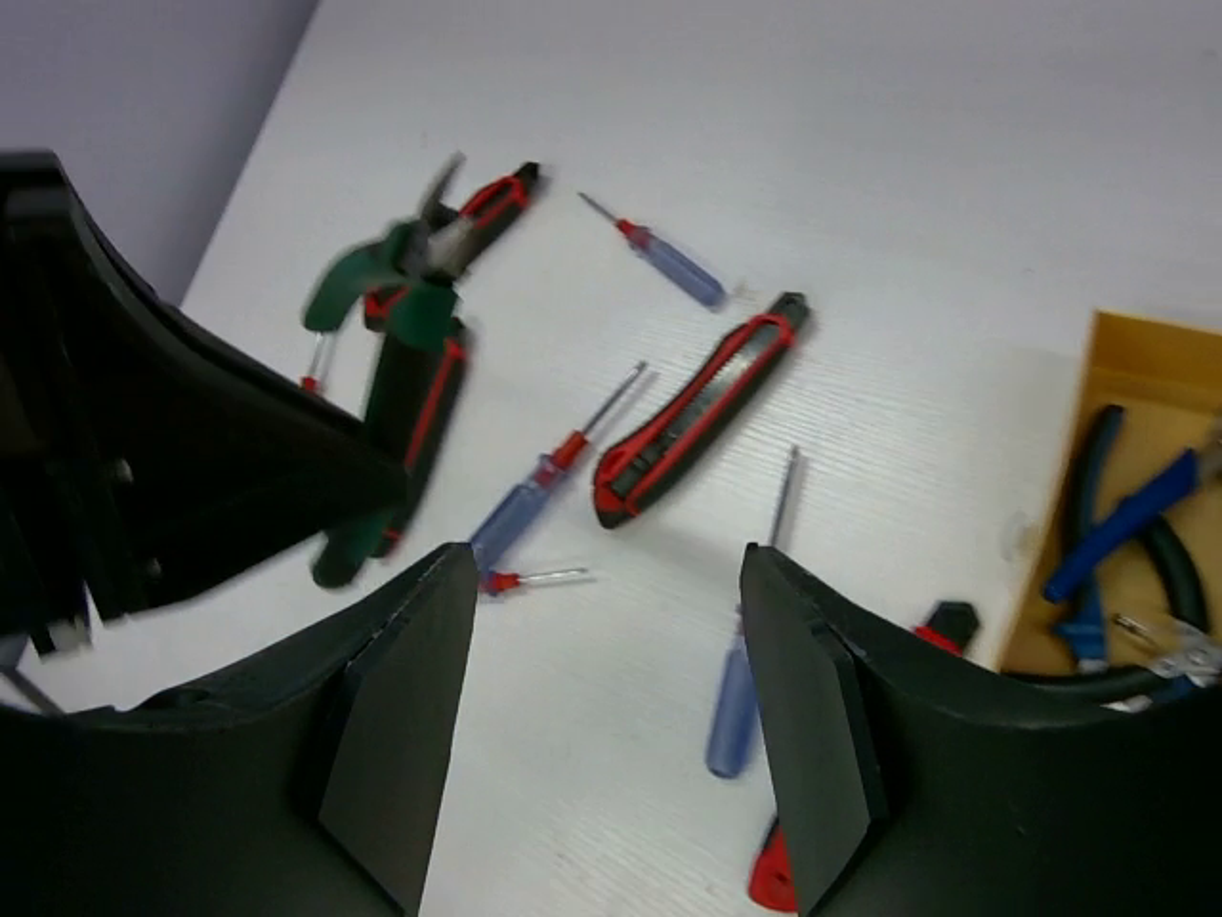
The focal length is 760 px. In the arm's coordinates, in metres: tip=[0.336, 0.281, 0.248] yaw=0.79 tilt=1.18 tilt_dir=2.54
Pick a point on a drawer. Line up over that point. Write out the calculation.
Drawer: at (1108, 344)
Going straight down, the gripper lands at: (815, 631)
Offset right in the image: about 0.134 m
Offset up in the image: about 0.110 m
Image right, in the arm's axes = (cos(yaw), sin(yaw)) = (cos(0.79), sin(0.79)) = (0.704, 0.710)
Image up, in the arm's axes = (-sin(yaw), cos(yaw)) = (-0.710, 0.704)
Move = offset right * image right + offset up * image up = 0.134 * (0.704, 0.710) + 0.110 * (-0.710, 0.704) = (0.016, 0.173) m
Goal = tip + move = (0.336, 0.281) + (0.016, 0.173) = (0.352, 0.454) m
Distance to move = sqrt(0.016^2 + 0.173^2) = 0.174 m
Lined up to begin with (within 0.02 m)? 0.174 >= 0.02, so no
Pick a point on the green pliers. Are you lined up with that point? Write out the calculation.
Green pliers: at (365, 277)
Going straight down, the gripper lands at: (815, 631)
Offset right in the image: about -0.113 m
Offset up in the image: about 0.113 m
Image right, in the arm's axes = (cos(yaw), sin(yaw)) = (cos(0.79), sin(0.79)) = (0.704, 0.710)
Image up, in the arm's axes = (-sin(yaw), cos(yaw)) = (-0.710, 0.704)
Move = offset right * image right + offset up * image up = -0.113 * (0.704, 0.710) + 0.113 * (-0.710, 0.704) = (-0.160, -0.001) m
Goal = tip + move = (0.336, 0.281) + (-0.160, -0.001) = (0.176, 0.280) m
Distance to move = sqrt((-0.160)^2 + (-0.001)^2) = 0.160 m
Lined up (within 0.02 m)? 0.160 >= 0.02, so no
